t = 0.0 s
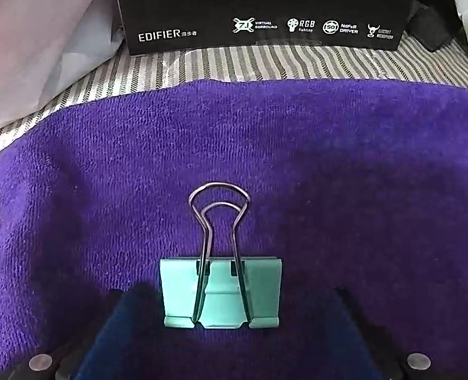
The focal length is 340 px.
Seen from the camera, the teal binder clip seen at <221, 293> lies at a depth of 109 millimetres.
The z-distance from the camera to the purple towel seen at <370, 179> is 151 millimetres.
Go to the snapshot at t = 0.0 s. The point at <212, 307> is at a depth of 110 millimetres.
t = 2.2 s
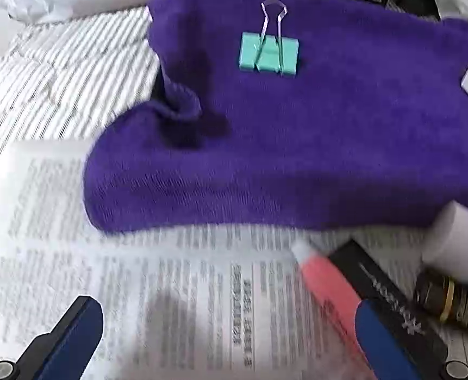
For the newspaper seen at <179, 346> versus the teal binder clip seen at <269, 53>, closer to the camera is the newspaper.
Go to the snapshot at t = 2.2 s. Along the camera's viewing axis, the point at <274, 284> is 151 millimetres out.
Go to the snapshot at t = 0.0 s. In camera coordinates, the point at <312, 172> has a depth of 151 millimetres.
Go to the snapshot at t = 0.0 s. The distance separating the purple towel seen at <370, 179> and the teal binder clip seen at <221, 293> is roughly 91 millimetres.
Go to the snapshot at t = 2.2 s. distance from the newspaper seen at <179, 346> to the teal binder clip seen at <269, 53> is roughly 200 millimetres
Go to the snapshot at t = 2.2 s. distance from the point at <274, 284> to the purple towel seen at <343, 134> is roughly 107 millimetres
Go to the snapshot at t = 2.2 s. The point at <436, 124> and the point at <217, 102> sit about 164 millimetres from each other.
